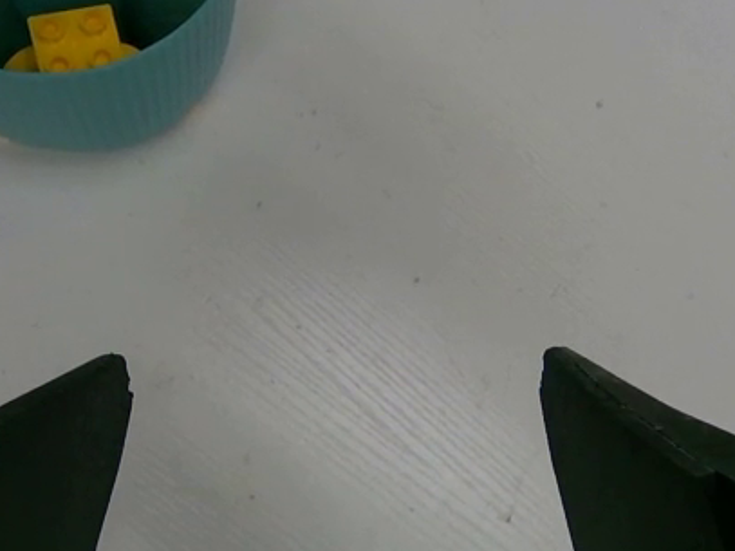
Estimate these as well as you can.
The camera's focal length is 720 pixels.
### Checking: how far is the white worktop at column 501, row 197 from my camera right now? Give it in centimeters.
Maybe 38.2cm.

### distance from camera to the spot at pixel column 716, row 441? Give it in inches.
Close to 3.7in.

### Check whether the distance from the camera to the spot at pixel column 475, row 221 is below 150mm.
no

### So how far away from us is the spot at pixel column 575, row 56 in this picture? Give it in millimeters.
Looks like 413mm.

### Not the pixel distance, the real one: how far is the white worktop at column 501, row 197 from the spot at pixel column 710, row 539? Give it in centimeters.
I'd say 31.4cm.

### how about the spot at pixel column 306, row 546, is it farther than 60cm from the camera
no

